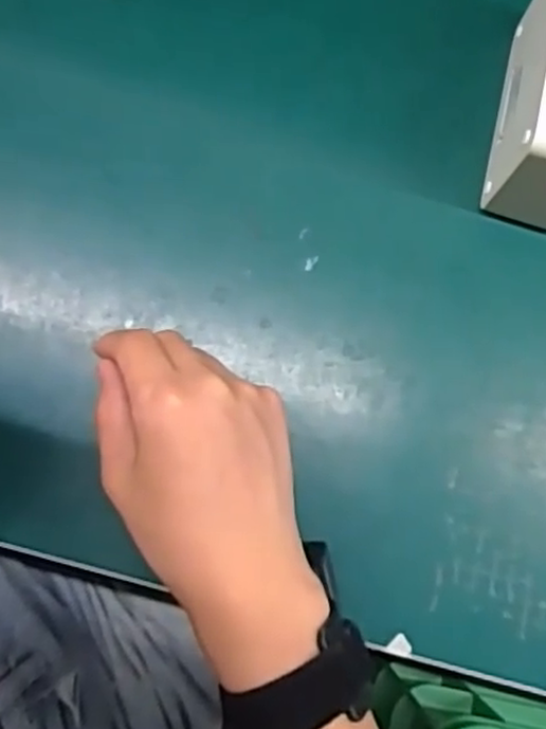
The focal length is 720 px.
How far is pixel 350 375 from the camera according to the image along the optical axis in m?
0.453

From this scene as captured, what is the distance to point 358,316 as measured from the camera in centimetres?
46.1

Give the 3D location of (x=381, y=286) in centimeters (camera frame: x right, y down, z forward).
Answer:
(7.0, -5.2, 45.4)

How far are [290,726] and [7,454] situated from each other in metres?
0.206

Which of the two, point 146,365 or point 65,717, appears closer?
point 146,365

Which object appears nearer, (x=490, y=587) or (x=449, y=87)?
(x=490, y=587)

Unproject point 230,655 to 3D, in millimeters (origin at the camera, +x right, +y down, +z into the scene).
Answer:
(-14, 104, 296)

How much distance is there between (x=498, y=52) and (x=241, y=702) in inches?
15.55

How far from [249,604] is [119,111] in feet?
1.248

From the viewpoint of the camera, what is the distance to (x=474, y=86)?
44.9 cm

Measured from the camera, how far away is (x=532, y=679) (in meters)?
0.402

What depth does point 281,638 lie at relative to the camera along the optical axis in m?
0.295

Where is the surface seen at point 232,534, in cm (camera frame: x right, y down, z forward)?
(-1.5, 6.3, 30.1)

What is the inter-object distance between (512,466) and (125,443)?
8.63 inches

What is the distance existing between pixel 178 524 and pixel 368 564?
6.01 inches

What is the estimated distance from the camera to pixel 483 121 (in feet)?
1.449

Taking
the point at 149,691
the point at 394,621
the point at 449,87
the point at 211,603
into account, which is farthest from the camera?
the point at 149,691

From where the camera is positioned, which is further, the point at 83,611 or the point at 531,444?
the point at 83,611

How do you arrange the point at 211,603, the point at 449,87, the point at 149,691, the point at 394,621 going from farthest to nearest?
the point at 149,691
the point at 449,87
the point at 394,621
the point at 211,603

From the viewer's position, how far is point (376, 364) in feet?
1.468

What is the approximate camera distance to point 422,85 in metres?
0.464

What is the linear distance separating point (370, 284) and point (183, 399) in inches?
7.95

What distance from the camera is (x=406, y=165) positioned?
45.3cm
